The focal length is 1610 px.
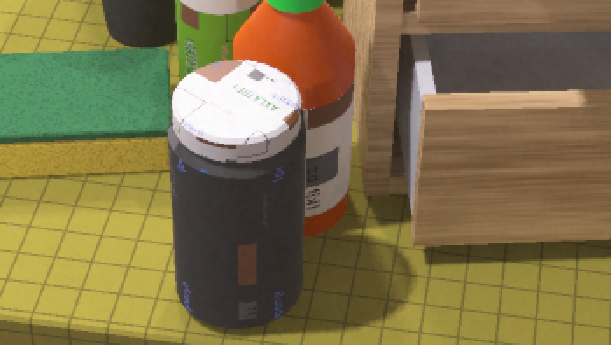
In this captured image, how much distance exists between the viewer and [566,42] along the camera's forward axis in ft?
3.112

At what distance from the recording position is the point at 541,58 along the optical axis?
94.5cm

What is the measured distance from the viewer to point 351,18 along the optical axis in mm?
934

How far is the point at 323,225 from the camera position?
0.857 meters

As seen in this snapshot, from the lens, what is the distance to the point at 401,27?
2.633 feet

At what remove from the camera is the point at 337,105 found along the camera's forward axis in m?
0.805

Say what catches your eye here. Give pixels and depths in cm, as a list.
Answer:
- jar (237, 193): 73.9 cm
- sponge (67, 112): 87.9 cm

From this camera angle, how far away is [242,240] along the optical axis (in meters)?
0.760

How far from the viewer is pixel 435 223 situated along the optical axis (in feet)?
2.696
